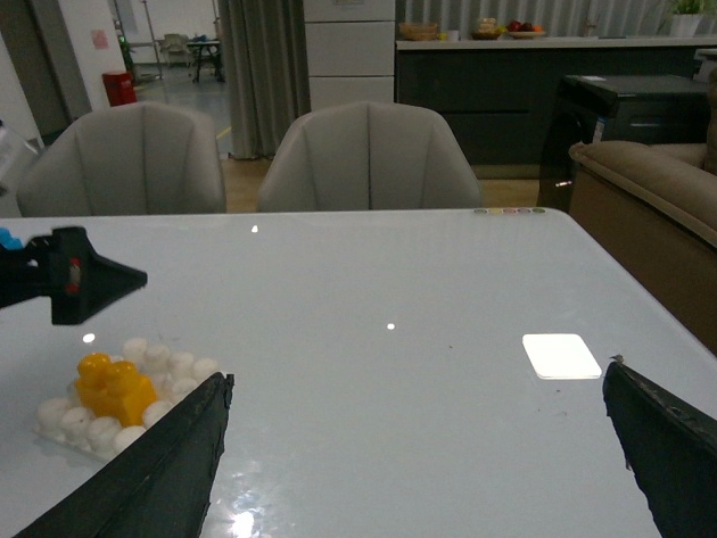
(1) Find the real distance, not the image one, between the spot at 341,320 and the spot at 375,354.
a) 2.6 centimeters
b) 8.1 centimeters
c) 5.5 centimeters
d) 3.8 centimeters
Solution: b)
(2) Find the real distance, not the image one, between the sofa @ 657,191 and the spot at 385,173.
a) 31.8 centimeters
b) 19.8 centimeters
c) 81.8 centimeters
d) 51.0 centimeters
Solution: c)
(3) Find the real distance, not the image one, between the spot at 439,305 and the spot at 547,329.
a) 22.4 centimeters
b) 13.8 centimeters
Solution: b)
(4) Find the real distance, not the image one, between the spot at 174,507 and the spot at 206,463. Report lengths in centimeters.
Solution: 1.1 centimeters.
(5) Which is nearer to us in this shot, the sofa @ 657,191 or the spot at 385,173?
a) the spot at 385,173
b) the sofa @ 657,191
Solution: a)
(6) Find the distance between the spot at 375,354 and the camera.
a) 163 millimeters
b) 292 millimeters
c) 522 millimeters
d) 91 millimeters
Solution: c)
